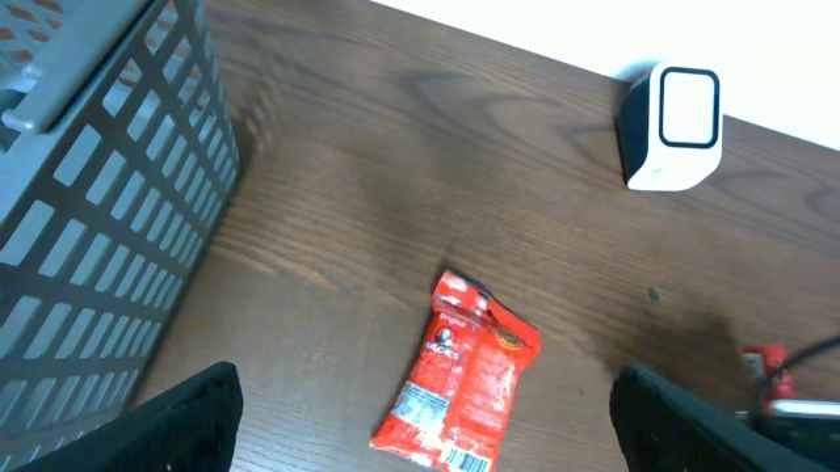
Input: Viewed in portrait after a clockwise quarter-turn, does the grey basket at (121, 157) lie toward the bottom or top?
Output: top
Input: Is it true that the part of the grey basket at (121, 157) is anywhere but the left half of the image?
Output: no
